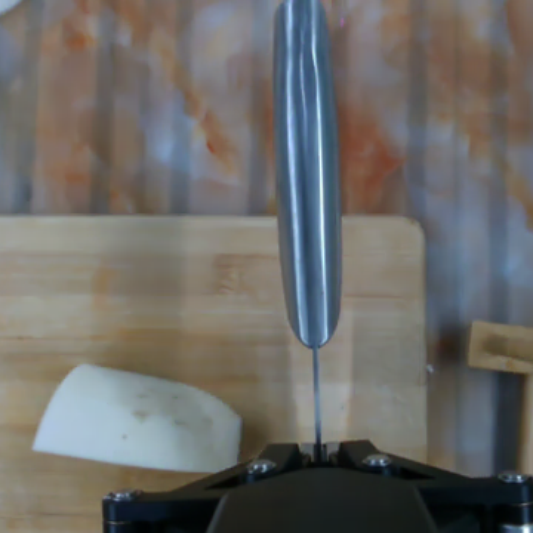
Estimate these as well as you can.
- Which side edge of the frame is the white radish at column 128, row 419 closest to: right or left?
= left
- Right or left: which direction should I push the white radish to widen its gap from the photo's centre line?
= left
